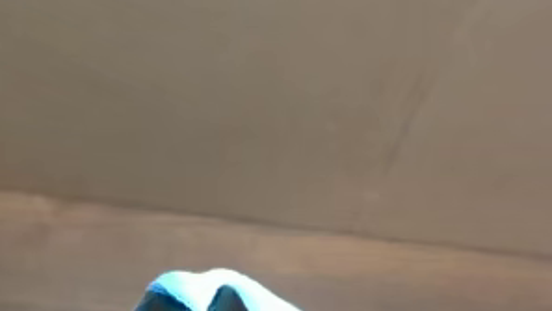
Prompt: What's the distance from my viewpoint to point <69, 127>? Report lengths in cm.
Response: It's 73 centimeters away.

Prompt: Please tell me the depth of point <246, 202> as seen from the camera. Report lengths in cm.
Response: Depth: 86 centimeters.

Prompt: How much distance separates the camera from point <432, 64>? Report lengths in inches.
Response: About 29 inches from the camera.

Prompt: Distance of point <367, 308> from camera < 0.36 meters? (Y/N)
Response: N

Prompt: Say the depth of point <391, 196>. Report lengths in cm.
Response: It's roughly 88 centimeters from the lens.

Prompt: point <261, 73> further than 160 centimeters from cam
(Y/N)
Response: N

